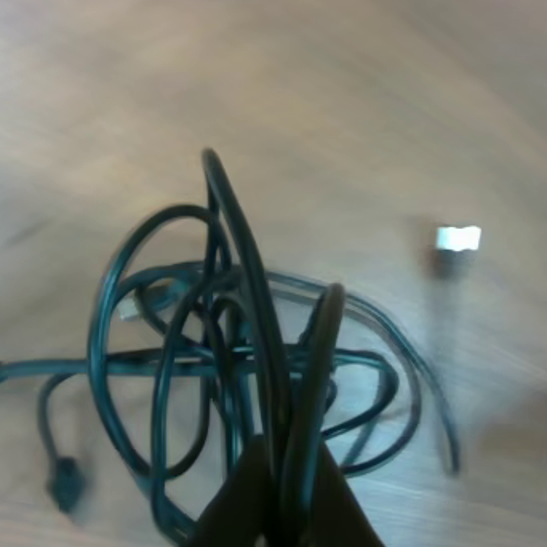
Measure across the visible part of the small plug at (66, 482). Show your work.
Physical size ≈ 1.7 cm
Opposite edges: (56, 503), (76, 463)
Apparent size = √((76 - 56)² + (503 - 463)²) = 45 px
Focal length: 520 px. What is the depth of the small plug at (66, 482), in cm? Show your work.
Depth = focal length · physical size / apparent size = 520 · 1.7 / 45 = 19.6 cm
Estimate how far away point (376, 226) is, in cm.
26.6
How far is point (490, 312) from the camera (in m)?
0.31
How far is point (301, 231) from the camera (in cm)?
24.5
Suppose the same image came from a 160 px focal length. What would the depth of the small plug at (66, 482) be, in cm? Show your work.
Depth = focal length · physical size / apparent size = 160 · 1.7 / 45 = 6.0 cm
